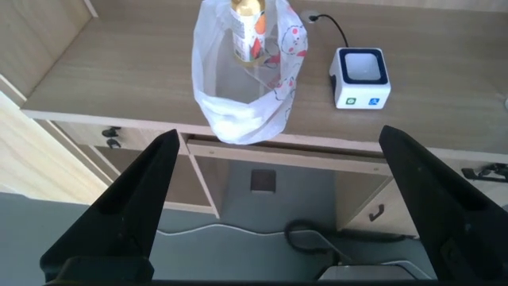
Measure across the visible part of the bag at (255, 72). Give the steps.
Actual size: about 18.3 cm
Opposite edges: (192, 72), (298, 72)
Apparent size = 298 - 192 = 106 px
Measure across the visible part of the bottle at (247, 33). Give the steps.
Actual size: about 6.5 cm
Opposite edges: (232, 33), (264, 33)
Apparent size = 264 - 232 = 32 px
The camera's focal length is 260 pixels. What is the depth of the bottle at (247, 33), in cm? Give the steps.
Distance from the camera = focal length * actual size / apparent size = 260 * 6.5 / 32 = 52.8 cm
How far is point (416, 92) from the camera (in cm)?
54.7
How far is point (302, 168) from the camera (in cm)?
125.3
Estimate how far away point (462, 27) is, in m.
0.674
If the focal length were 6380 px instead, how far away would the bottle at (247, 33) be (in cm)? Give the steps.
Distance from the camera = focal length * actual size / apparent size = 6380 * 6.5 / 32 = 1295.9 cm
